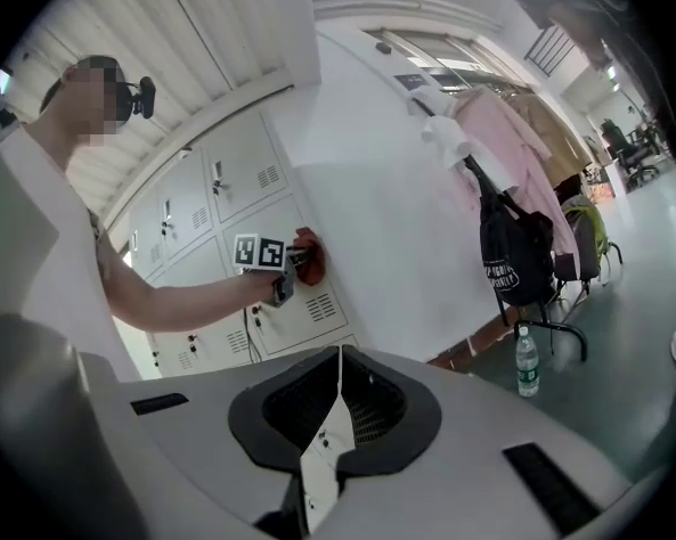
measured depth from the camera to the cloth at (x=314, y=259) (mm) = 438
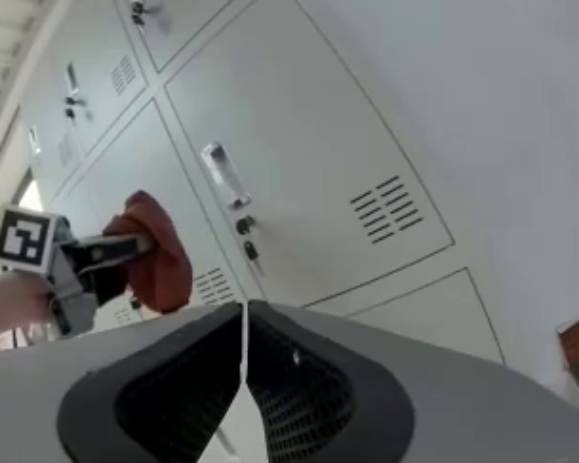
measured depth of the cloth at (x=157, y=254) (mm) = 324
